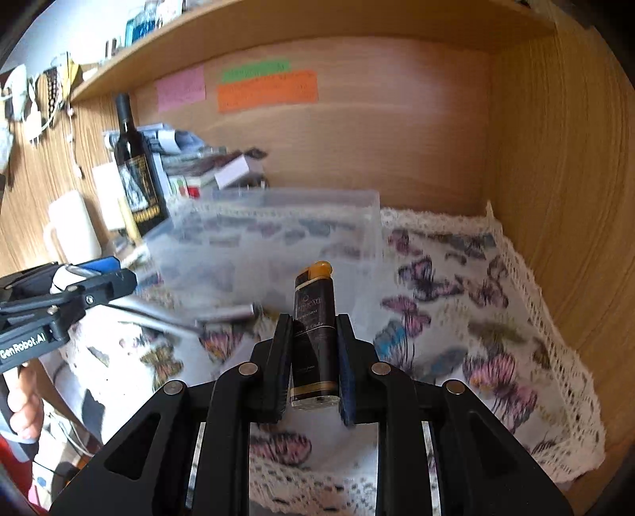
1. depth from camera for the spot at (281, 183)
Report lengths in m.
0.471
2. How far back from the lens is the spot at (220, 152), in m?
0.419
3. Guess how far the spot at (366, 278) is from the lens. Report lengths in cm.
27.4
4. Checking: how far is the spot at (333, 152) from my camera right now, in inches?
16.3
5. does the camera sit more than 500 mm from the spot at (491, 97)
no
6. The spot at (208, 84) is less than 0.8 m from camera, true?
yes
